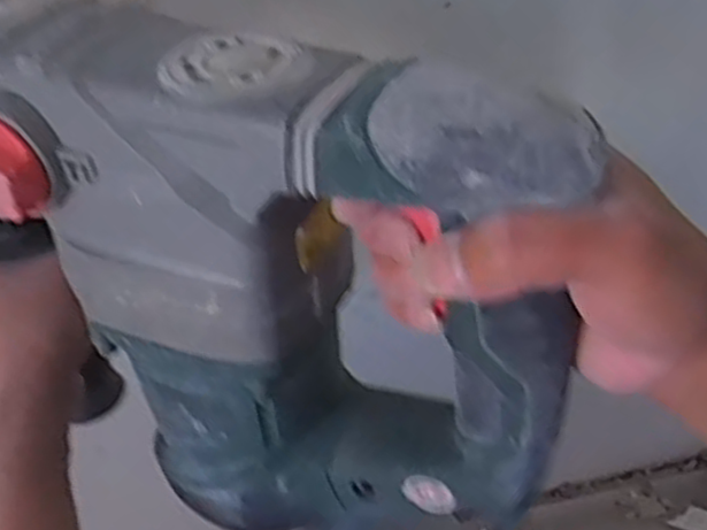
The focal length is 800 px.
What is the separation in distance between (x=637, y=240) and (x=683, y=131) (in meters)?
0.927

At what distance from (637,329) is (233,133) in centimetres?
13.8

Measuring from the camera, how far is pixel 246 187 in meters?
0.263

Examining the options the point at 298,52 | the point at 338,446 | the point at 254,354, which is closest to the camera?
the point at 298,52

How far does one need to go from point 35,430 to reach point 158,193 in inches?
5.61

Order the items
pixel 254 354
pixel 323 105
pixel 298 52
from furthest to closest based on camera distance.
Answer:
pixel 254 354, pixel 298 52, pixel 323 105

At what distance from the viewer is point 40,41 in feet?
0.927

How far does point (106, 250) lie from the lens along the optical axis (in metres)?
0.295

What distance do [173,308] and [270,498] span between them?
0.115 meters

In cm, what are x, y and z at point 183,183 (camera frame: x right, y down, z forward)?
(-5.6, -2.7, 26.9)

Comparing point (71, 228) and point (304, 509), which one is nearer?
point (71, 228)

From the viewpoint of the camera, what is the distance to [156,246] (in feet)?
0.929

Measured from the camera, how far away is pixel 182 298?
29.1 centimetres

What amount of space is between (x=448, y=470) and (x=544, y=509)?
68.4cm

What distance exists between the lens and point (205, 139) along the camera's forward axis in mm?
259

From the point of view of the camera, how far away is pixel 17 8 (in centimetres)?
30.5

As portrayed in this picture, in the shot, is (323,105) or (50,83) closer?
(323,105)

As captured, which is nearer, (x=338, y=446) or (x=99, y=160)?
(x=99, y=160)

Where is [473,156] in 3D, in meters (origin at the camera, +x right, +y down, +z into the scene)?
(0.033, -0.030, 0.220)

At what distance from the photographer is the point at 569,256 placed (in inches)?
8.63

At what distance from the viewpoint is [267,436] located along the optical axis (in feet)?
1.126

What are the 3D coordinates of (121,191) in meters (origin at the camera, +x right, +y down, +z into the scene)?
(-0.079, -0.025, 0.279)

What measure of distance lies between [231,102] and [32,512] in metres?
0.200
